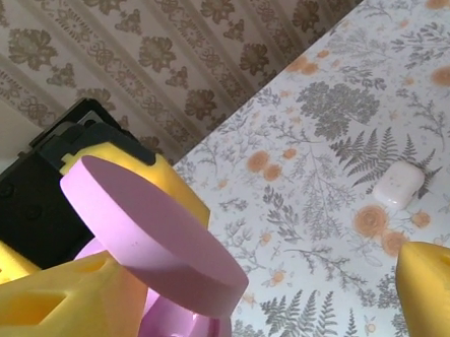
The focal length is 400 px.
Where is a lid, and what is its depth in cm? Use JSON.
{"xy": [152, 236], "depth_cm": 8.1}
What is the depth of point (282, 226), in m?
0.524
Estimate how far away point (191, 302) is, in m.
0.083
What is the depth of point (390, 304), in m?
0.398
